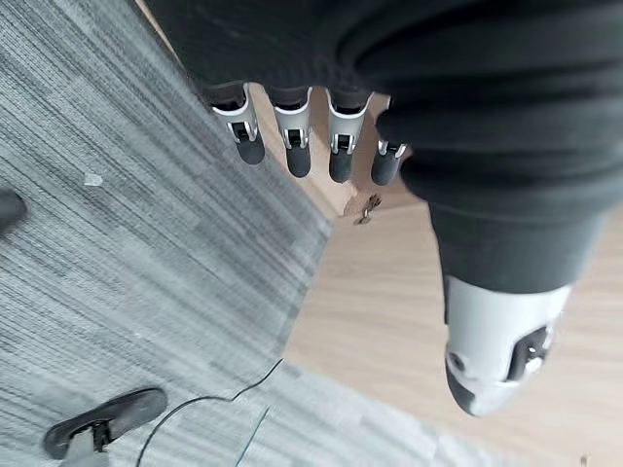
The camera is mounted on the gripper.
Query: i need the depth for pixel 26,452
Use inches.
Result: 18.7
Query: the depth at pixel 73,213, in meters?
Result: 0.533
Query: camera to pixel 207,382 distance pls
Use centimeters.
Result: 66.3
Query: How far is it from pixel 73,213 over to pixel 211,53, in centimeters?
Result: 60.5
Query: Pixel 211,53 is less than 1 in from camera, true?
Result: no
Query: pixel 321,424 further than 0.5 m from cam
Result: yes
